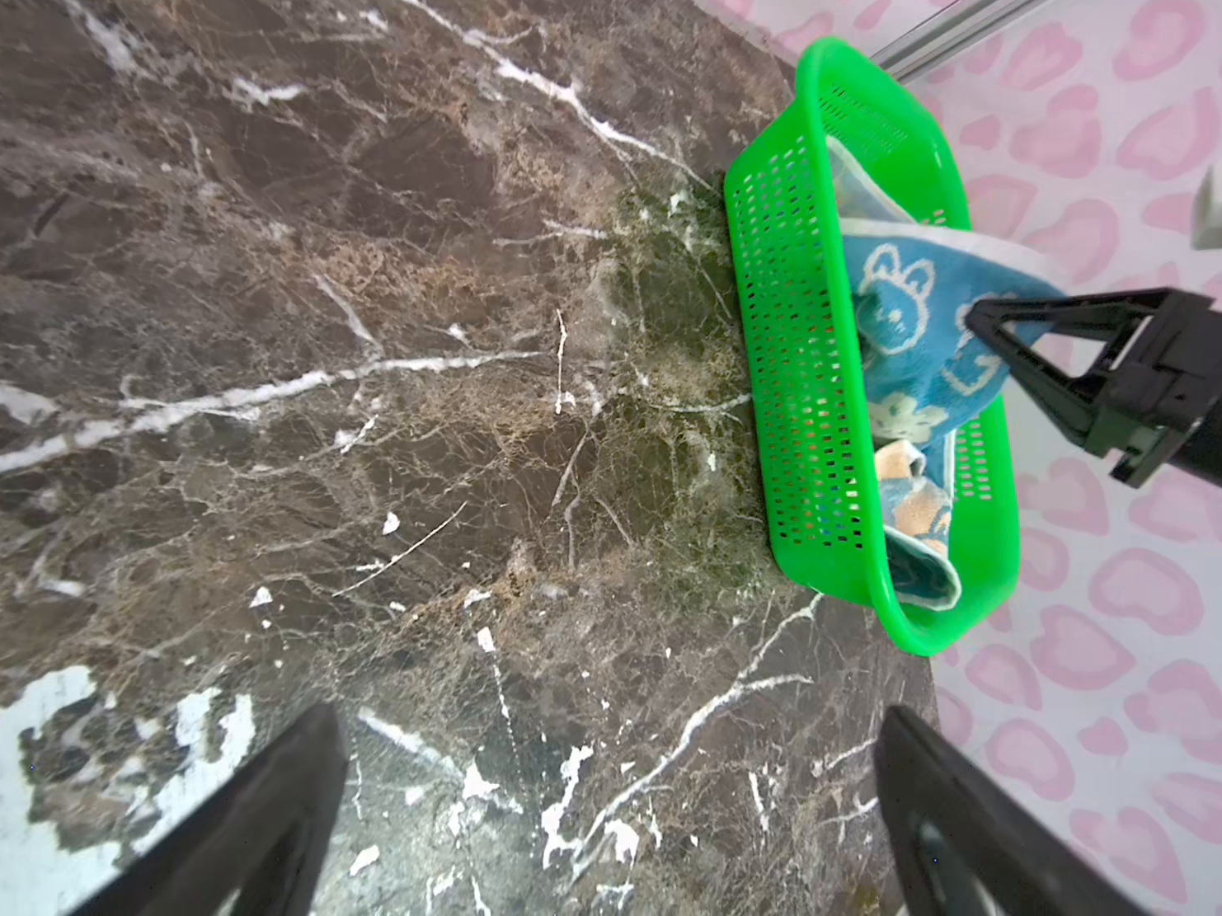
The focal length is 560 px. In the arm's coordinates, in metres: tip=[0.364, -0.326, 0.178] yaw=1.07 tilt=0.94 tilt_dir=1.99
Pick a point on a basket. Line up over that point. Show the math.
Basket: at (783, 356)
Spot straight below the gripper: (323, 641)
Gap right in the image: about 0.256 m
Gap up in the image: about 0.153 m
Image right, in the arm's axes = (cos(yaw), sin(yaw)) = (cos(1.07), sin(1.07)) = (0.480, 0.877)
Image up, in the arm's axes = (-sin(yaw), cos(yaw)) = (-0.877, 0.480)
Move = gap right * image right + gap up * image up = 0.256 * (0.480, 0.877) + 0.153 * (-0.877, 0.480) = (-0.011, 0.298) m
Goal = tip + move = (0.364, -0.326) + (-0.011, 0.298) = (0.353, -0.028) m
Distance to move = sqrt((-0.011)^2 + 0.298^2) = 0.298 m
Lined up to begin with (within 0.02 m)? 0.298 >= 0.02, so no
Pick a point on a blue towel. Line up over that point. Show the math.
Blue towel: at (895, 329)
Spot straight below the gripper: (323, 641)
Gap right in the image: about 0.289 m
Gap up in the image: about 0.160 m
Image right, in the arm's axes = (cos(yaw), sin(yaw)) = (cos(1.07), sin(1.07)) = (0.480, 0.877)
Image up, in the arm's axes = (-sin(yaw), cos(yaw)) = (-0.877, 0.480)
Move = gap right * image right + gap up * image up = 0.289 * (0.480, 0.877) + 0.160 * (-0.877, 0.480) = (-0.002, 0.330) m
Goal = tip + move = (0.364, -0.326) + (-0.002, 0.330) = (0.362, 0.004) m
Distance to move = sqrt((-0.002)^2 + 0.330^2) = 0.330 m
Lined up to begin with (within 0.02 m)? 0.330 >= 0.02, so no
